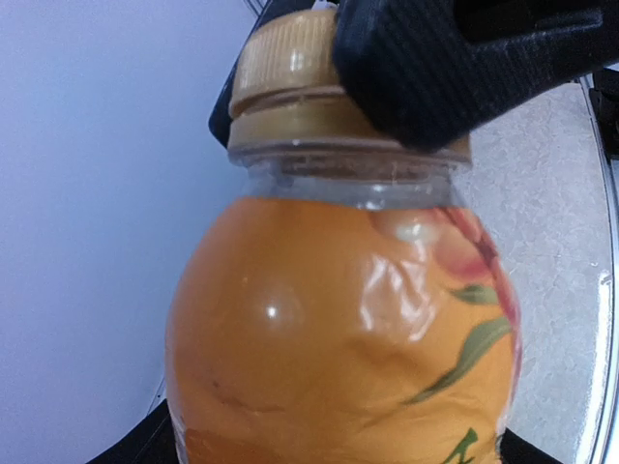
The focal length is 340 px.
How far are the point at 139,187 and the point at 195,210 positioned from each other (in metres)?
0.14

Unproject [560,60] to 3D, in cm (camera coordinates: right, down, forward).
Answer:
(4.9, -3.4, 4.8)

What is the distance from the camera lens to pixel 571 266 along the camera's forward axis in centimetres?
36.9

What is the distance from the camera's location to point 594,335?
0.31 m

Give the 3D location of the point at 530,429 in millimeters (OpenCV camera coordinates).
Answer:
(254, 228, 291)

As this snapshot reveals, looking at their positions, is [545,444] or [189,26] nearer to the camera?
[545,444]

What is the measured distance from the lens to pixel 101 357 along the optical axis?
525 mm

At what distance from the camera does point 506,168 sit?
50.9 centimetres

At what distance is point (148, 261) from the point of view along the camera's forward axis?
61.0cm

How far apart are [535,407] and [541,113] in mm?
526

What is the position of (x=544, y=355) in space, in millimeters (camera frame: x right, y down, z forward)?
(285, 150, 331)

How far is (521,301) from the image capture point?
0.39 meters

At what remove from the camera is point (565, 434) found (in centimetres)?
26.4

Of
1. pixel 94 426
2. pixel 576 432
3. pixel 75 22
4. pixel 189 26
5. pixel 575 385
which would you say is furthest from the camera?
pixel 189 26

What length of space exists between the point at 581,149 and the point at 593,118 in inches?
3.84

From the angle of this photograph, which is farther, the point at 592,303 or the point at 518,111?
the point at 518,111

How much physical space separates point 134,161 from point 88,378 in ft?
1.37

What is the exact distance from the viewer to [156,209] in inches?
24.23

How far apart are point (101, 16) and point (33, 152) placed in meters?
0.28

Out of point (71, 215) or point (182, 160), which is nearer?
point (71, 215)

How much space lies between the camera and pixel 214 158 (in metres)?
0.72

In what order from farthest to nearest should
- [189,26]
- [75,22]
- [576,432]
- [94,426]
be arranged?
[189,26] > [94,426] > [75,22] > [576,432]

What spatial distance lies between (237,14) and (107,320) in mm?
754
